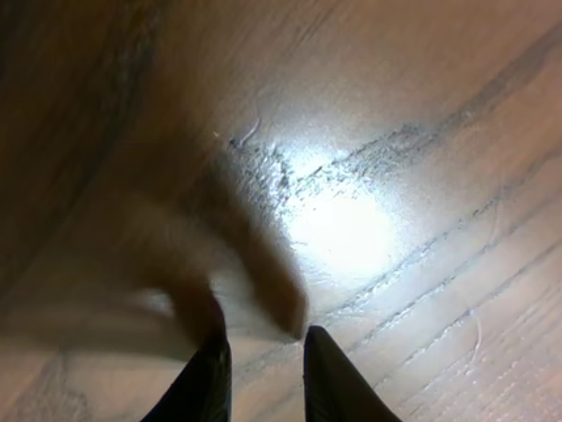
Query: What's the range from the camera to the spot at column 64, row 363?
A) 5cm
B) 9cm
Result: B
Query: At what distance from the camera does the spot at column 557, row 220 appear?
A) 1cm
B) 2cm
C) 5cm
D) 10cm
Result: D
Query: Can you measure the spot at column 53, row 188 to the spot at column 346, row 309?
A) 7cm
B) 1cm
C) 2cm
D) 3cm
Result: A
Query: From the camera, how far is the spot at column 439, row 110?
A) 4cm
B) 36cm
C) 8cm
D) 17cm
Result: C
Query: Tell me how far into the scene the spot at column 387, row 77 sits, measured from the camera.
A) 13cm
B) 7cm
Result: B
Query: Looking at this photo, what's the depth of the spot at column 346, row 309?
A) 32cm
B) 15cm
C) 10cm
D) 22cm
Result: C
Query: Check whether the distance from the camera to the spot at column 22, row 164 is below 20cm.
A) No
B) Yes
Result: B
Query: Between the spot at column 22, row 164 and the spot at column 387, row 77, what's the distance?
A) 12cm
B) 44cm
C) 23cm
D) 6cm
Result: D
